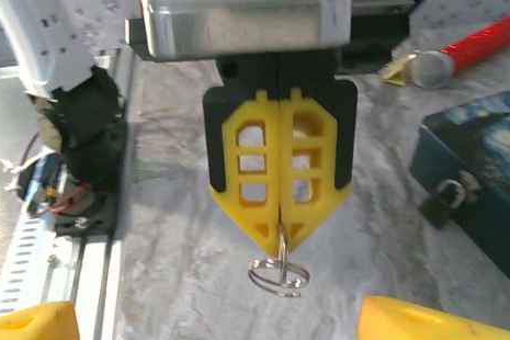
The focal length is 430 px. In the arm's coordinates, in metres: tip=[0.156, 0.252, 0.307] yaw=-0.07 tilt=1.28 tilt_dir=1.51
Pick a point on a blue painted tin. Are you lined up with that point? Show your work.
Blue painted tin: pixel (503, 170)
Spot straight below the gripper: below the picture
Error right in the picture: about 0.258 m
Error up in the picture: about 0.239 m
Picture right, in the arm's axes = (cos(yaw), sin(yaw)) = (cos(-0.07), sin(-0.07)) = (0.998, -0.070)
Picture up, in the arm's axes = (-sin(yaw), cos(yaw)) = (0.070, 0.998)
Move = error right * picture right + error up * picture up = 0.258 * (0.998, -0.070) + 0.239 * (0.070, 0.998) = (0.274, 0.220) m
Goal = tip + move = (0.156, 0.252) + (0.274, 0.220) = (0.430, 0.472) m
Length of the move = sqrt(0.274^2 + 0.220^2) = 0.351 m
Lined up (within 0.02 m)? 0.351 >= 0.02, so no
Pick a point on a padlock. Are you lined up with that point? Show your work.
Padlock: pixel (445, 203)
Spot straight below the gripper: below the picture
Error right in the picture: about 0.221 m
Error up in the picture: about 0.241 m
Picture right, in the arm's axes = (cos(yaw), sin(yaw)) = (cos(-0.07), sin(-0.07)) = (0.998, -0.070)
Picture up, in the arm's axes = (-sin(yaw), cos(yaw)) = (0.070, 0.998)
Move = error right * picture right + error up * picture up = 0.221 * (0.998, -0.070) + 0.241 * (0.070, 0.998) = (0.237, 0.225) m
Goal = tip + move = (0.156, 0.252) + (0.237, 0.225) = (0.393, 0.477) m
Length of the move = sqrt(0.237^2 + 0.225^2) = 0.327 m
Lined up (within 0.02 m)? 0.327 >= 0.02, so no
